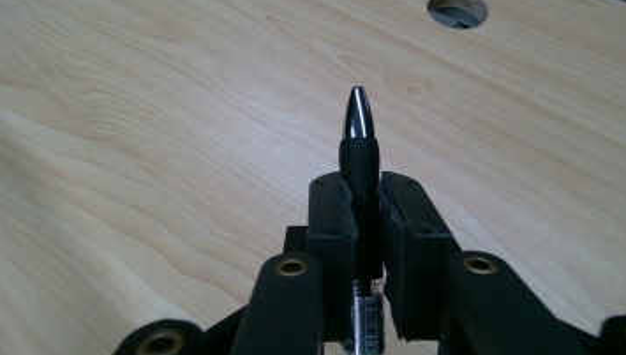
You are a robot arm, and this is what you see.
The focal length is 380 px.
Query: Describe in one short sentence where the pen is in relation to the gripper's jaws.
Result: The pen is between the two black jaws of the gripper.
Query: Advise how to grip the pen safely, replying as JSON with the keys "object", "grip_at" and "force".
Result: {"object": "pen", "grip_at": "the dark section of the barrel, away from the tip", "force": "gentle but firm"}
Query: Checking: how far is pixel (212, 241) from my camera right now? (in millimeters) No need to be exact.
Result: 225 millimetres.
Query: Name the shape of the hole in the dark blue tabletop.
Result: Round, but the tabletop is light wood, not dark blue.
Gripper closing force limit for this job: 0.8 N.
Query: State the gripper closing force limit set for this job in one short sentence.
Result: The gripper closing force limit is 0.8 N.
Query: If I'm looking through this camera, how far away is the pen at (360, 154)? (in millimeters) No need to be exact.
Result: 97 millimetres.
